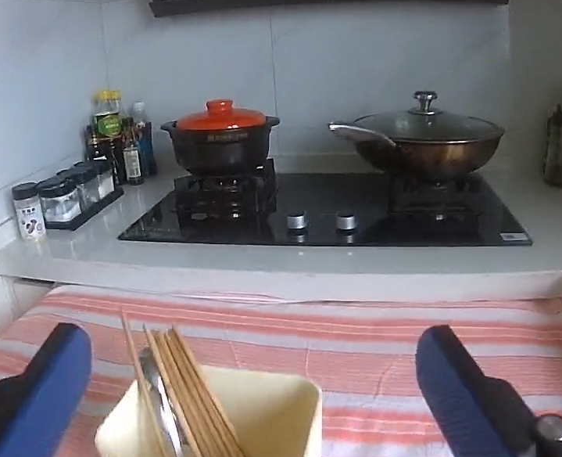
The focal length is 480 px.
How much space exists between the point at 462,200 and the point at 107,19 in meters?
1.047

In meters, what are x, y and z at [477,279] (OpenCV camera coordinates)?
(0.301, 0.082, 0.693)

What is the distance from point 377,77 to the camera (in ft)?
3.816

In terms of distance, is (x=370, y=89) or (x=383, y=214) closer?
(x=383, y=214)

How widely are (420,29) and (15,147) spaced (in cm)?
99.7

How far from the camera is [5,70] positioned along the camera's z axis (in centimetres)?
83.8

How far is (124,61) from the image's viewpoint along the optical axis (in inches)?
48.96

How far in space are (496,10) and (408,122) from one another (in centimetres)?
48.2

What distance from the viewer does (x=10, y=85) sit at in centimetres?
86.0

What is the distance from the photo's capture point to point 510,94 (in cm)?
111.3

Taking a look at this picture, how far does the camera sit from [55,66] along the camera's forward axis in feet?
3.324

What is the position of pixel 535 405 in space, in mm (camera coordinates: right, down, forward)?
(298, 211, 480)

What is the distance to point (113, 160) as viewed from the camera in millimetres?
1169

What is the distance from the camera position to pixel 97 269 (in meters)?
0.795

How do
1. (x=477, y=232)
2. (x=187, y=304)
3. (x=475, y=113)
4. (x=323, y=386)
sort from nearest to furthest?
(x=323, y=386)
(x=187, y=304)
(x=477, y=232)
(x=475, y=113)

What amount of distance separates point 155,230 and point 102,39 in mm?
668

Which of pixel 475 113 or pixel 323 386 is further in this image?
pixel 475 113

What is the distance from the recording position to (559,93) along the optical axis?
1081 mm

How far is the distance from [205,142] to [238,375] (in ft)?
2.013

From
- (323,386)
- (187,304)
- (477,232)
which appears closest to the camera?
(323,386)

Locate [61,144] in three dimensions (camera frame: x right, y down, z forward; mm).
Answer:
(-531, -199, 1065)

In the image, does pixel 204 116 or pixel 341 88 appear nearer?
pixel 204 116

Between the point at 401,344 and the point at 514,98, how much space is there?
819 mm
